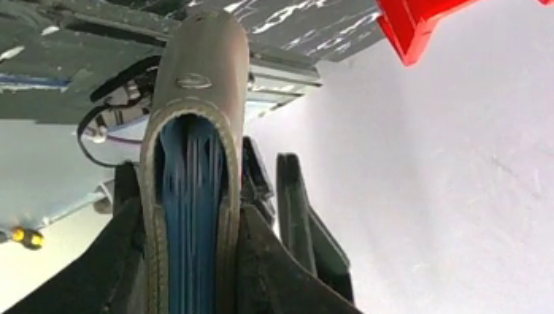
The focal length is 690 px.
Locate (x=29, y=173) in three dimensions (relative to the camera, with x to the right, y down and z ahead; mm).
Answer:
(-261, 18, 699)

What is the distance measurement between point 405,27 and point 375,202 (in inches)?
15.41

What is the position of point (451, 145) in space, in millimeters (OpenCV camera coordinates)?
(197, -14, 809)

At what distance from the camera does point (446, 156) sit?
81.2 centimetres

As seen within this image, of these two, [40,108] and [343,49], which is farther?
[343,49]

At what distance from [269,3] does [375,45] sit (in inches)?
13.54

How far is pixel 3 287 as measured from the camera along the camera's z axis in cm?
105.1

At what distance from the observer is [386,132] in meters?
0.838

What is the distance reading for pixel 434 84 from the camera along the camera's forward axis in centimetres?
81.4

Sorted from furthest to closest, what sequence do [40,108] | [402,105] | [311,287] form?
[402,105], [40,108], [311,287]

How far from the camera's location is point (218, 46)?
0.164m

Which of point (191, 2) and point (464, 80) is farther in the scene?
point (464, 80)

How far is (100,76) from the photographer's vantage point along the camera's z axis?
0.514 meters

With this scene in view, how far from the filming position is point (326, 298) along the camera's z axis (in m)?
0.092

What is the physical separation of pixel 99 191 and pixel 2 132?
0.438m

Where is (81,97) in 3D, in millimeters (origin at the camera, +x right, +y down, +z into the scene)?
(-156, -48, 534)

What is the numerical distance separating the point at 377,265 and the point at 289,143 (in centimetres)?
18.5

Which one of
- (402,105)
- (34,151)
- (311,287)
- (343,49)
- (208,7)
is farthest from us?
(402,105)

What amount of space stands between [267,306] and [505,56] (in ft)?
2.456

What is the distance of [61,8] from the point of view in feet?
1.220

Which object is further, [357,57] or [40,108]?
[357,57]

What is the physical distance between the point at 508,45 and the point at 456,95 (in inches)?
3.06

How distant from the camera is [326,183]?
2.853ft
